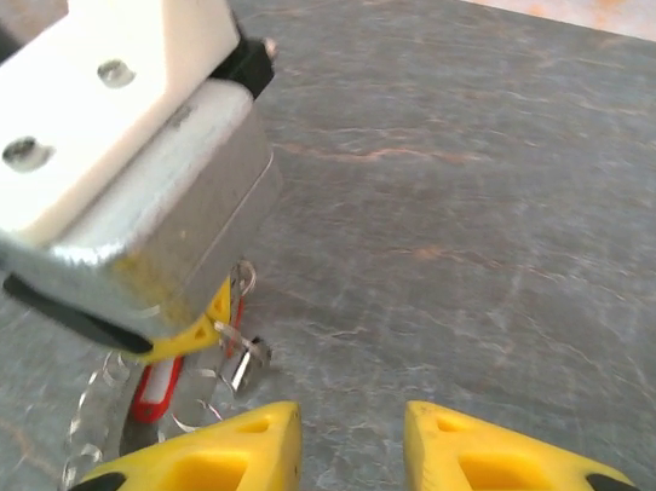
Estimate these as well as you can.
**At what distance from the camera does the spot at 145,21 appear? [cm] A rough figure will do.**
about 8 cm

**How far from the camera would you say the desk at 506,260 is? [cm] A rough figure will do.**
about 31 cm

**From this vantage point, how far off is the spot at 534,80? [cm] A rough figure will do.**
about 43 cm

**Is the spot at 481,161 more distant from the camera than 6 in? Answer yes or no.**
yes

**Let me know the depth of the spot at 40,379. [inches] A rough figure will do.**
about 12 in

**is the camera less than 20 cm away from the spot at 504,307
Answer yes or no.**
no

